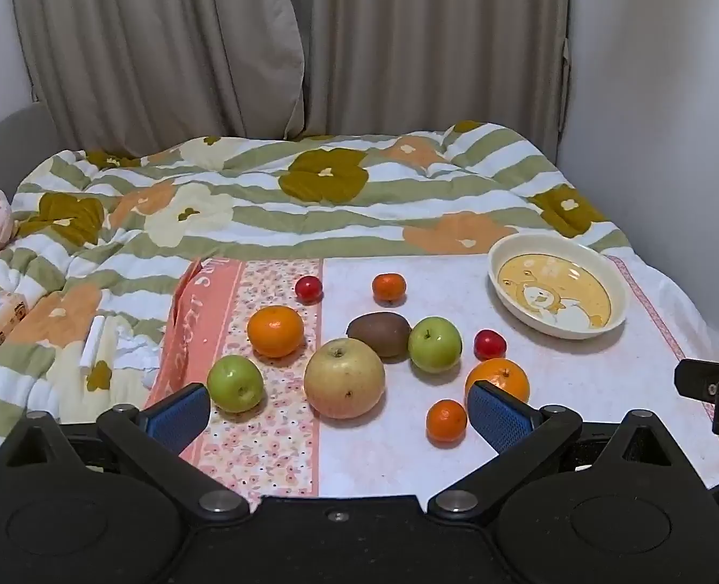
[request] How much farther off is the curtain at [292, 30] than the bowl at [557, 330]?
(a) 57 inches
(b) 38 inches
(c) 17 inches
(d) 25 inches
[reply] (d)
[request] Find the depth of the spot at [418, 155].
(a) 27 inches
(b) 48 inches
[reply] (b)
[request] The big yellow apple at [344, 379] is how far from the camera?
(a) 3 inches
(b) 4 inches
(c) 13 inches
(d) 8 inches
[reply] (c)
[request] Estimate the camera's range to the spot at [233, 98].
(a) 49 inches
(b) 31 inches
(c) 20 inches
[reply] (a)
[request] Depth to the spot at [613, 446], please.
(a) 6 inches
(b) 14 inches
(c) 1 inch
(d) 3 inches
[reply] (d)
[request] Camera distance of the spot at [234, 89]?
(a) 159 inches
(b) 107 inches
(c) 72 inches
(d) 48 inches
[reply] (d)
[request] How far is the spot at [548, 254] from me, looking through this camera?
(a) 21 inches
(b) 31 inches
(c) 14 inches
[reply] (a)
